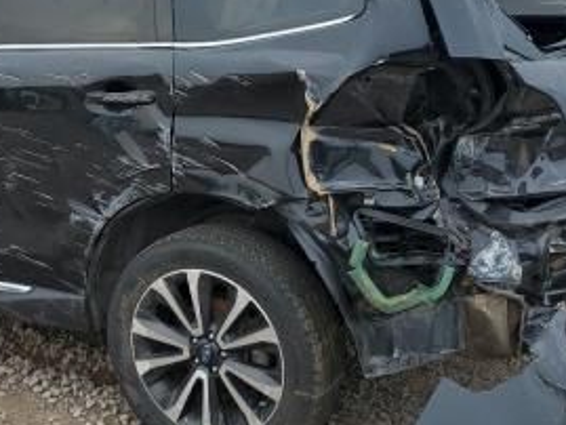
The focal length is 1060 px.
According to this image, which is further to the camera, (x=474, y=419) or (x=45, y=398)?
(x=45, y=398)

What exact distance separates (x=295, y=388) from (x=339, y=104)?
2.74 ft

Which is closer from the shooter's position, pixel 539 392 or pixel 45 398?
pixel 539 392

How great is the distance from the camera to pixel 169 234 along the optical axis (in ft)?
11.1

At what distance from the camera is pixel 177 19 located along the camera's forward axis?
3.22 metres

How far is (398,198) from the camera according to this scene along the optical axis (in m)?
3.05

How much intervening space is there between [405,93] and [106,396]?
5.14 feet

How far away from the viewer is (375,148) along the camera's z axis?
304 centimetres

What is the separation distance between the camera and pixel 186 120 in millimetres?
3147

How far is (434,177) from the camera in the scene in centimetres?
309

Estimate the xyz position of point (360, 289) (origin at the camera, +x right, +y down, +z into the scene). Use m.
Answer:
(0.21, 0.21, 3.02)

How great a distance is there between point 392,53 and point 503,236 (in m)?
0.60

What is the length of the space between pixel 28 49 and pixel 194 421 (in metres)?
1.32

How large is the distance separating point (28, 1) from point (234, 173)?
3.24 ft

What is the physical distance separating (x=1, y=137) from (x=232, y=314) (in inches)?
38.6

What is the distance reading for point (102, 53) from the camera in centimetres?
327

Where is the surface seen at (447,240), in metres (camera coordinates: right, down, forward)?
(0.45, 0.08, 3.05)

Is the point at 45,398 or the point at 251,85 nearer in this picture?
the point at 251,85

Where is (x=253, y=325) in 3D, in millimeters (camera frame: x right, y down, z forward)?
(-90, 336, 3201)

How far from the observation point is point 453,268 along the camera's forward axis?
3.05 meters

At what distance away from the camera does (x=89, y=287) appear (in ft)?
11.3
